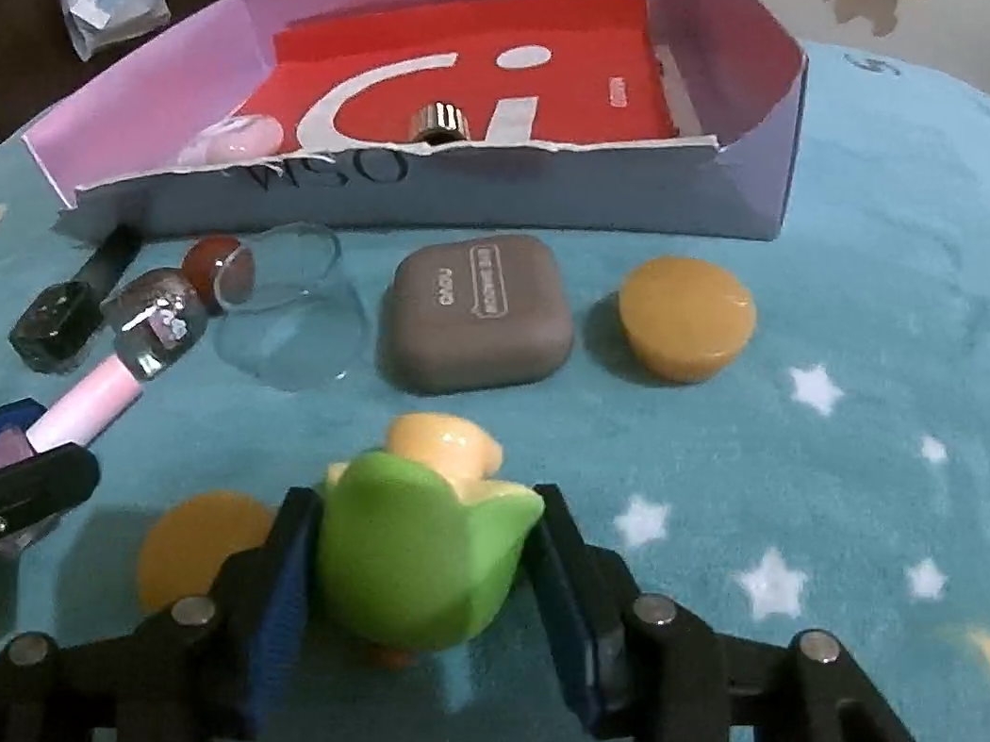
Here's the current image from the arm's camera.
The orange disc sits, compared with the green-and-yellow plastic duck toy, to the right in the photo.
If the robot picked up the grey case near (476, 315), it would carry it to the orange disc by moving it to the right in the frame.
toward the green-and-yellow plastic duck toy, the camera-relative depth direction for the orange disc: closer
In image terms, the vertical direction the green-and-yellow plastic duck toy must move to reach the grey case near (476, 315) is up.
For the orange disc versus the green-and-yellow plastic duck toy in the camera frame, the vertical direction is up.
